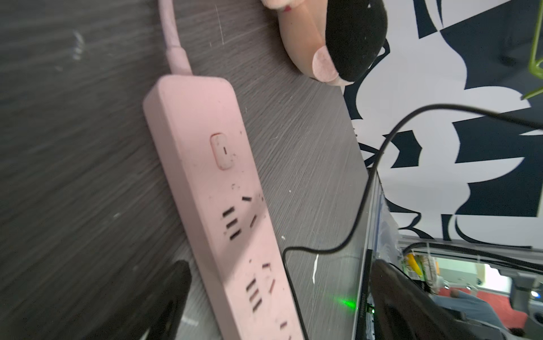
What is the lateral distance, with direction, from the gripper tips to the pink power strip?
For the fingers to line up with the pink power strip, the hand should shift 3.9 centimeters left.
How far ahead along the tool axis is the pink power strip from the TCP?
The remaining forward travel before the fingers are even with the pink power strip is 2.6 centimeters.
